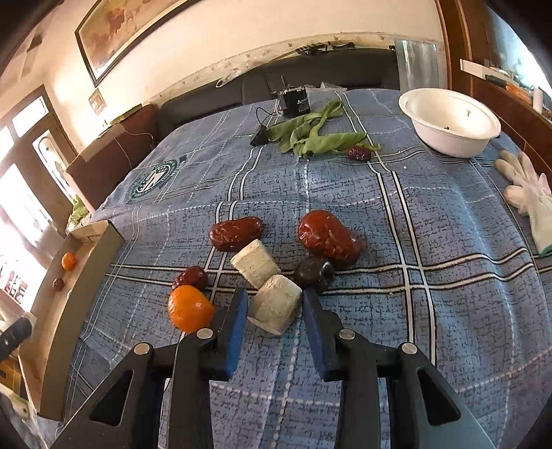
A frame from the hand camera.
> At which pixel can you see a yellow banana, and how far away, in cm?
I can't spot any yellow banana.
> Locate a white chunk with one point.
(276,307)
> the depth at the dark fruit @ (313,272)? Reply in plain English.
Depth: 12.7 cm.
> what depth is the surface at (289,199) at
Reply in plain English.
Depth: 19.5 cm.
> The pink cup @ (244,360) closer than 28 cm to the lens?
I don't see any pink cup in this image.
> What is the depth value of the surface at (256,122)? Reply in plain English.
Around 39.6 cm.
